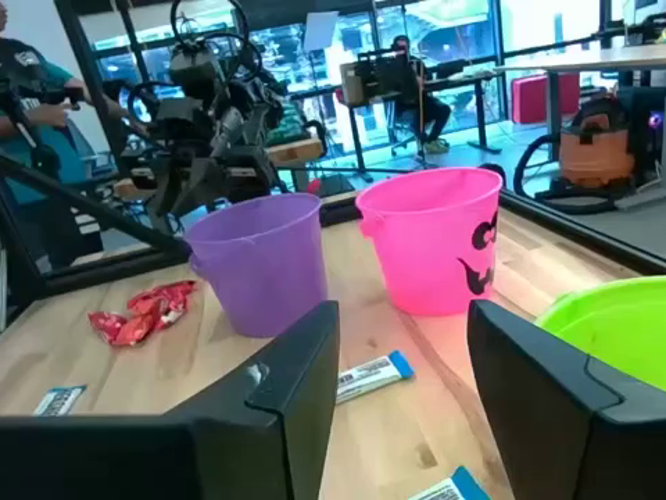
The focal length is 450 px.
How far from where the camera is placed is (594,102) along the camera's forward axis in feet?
9.120

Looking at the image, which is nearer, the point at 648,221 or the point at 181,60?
the point at 181,60

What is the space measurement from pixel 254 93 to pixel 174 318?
318 mm

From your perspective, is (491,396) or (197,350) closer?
(491,396)

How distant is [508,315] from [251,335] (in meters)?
0.409

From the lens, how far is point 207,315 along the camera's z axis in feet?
1.814

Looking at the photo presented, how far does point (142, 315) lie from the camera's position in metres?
0.538

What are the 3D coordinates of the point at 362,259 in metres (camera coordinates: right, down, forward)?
(0.041, 0.012, 0.610)

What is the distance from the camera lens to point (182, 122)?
0.544 meters

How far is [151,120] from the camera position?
56.9 centimetres

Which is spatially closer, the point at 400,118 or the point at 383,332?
the point at 383,332

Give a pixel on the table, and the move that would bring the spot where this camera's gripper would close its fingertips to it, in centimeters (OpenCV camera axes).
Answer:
(111,372), offset (-24.4, 10.7, 37.0)

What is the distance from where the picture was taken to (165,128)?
545 millimetres

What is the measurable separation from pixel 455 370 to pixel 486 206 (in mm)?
145

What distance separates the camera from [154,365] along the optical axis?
47.0 cm

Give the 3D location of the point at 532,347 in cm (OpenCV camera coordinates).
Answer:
(3.5, 1.7, 7.7)

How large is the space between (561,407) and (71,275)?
32.65 inches

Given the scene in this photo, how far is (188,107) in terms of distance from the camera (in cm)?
53.6
